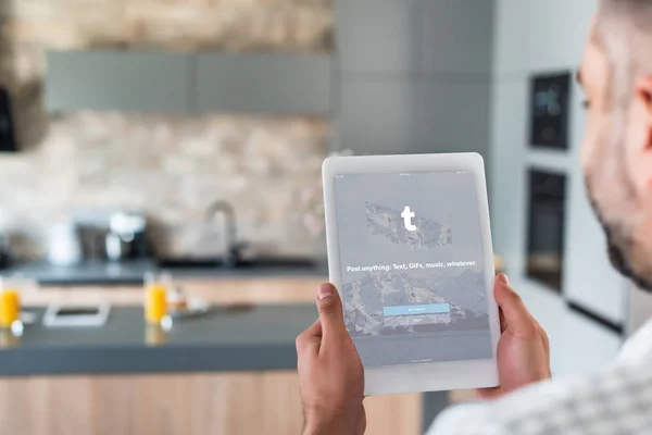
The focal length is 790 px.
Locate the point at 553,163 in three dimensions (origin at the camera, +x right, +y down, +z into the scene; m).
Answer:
(0.95, -0.23, 3.30)

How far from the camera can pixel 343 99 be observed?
4.05 metres

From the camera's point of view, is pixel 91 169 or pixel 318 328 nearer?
pixel 318 328

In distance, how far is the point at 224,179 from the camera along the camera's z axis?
4.41 m

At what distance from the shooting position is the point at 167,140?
4.37m

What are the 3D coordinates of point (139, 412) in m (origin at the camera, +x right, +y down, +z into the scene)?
(-0.57, 0.60, 2.40)

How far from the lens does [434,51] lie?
159 inches

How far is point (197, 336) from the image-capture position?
246 cm

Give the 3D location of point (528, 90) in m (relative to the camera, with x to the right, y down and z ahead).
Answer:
(0.94, -0.59, 3.67)

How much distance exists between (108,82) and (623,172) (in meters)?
3.63

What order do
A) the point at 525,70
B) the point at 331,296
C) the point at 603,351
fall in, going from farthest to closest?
1. the point at 525,70
2. the point at 603,351
3. the point at 331,296

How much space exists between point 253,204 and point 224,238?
25 cm

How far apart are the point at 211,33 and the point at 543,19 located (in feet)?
5.97

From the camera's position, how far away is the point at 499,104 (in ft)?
13.4

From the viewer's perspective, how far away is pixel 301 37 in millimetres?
4383

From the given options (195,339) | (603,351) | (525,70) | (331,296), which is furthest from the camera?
(525,70)

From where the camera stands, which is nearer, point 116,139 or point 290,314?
point 290,314

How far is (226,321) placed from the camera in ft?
8.80

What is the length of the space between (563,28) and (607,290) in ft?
3.65

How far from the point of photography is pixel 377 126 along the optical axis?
4.10 m

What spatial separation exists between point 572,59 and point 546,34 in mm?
343

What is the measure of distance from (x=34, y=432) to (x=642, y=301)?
2.00 m

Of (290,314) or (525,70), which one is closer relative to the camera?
(290,314)
